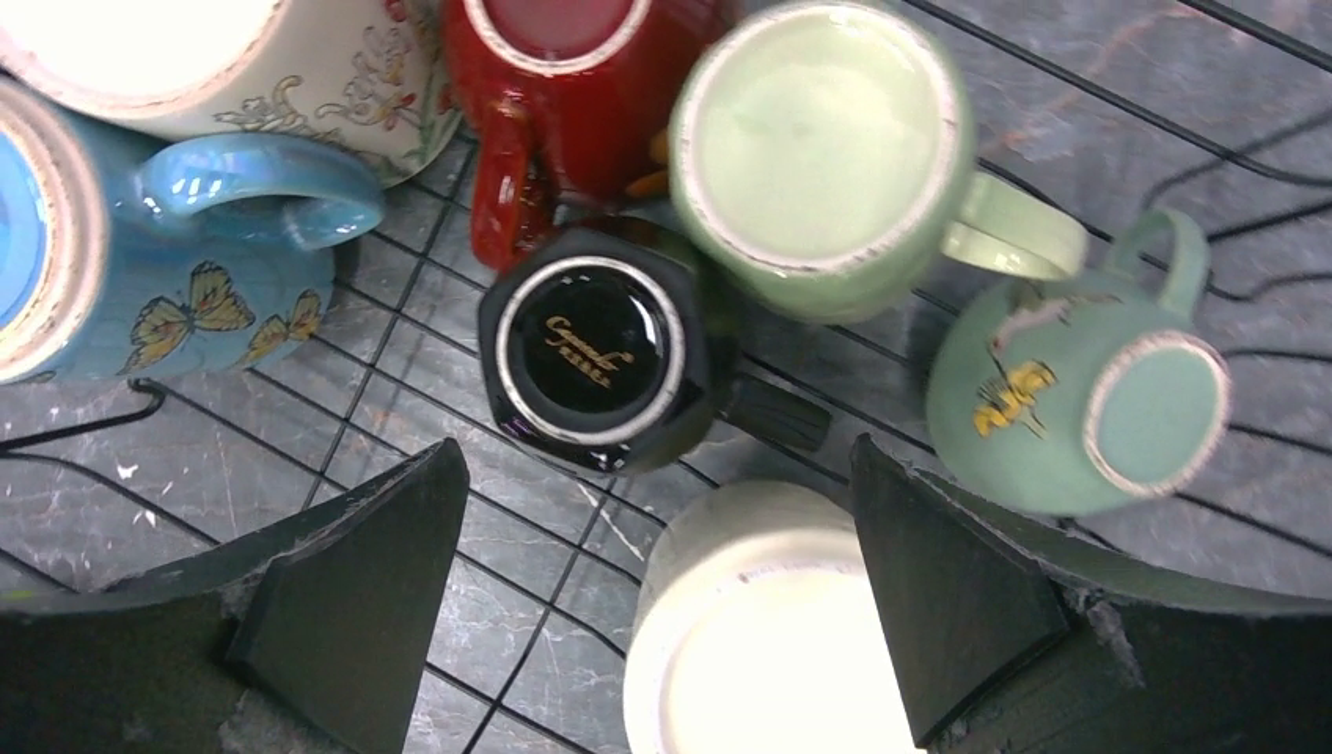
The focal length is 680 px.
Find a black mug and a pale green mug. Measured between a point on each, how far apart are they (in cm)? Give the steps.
Black mug: at (608, 321), depth ~ 16.9 cm
Pale green mug: at (830, 187), depth ~ 17.6 cm
Offset in the image plane ~ 6.7 cm
Depth offset = 17.6 - 16.9 = 0.7 cm
Distance = sqrt(offset in the image plane**2 + depth offset**2) = sqrt(6.7**2 + 0.7**2) = 6.7 cm
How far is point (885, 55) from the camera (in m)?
0.171
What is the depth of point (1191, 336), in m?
0.198
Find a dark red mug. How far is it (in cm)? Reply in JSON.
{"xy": [566, 66], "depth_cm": 19.4}
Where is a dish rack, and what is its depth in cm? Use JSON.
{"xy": [1246, 165], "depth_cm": 27.5}
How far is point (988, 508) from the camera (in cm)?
10.3
